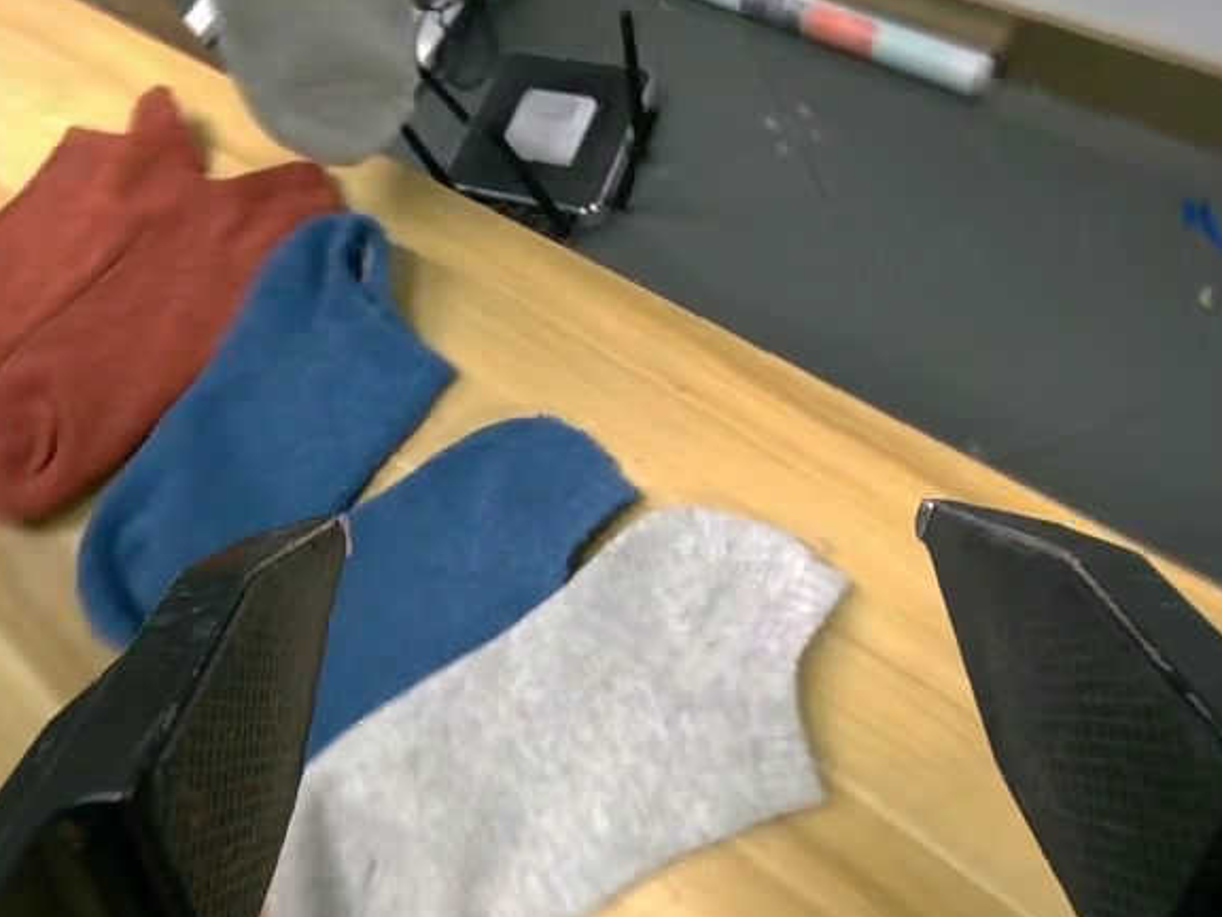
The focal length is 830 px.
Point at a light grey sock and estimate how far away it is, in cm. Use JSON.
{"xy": [620, 733], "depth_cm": 23.7}
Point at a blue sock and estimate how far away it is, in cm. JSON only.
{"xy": [319, 383], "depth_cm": 30.4}
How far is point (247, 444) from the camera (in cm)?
29.9
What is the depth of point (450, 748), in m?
0.243
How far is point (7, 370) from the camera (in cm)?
34.5
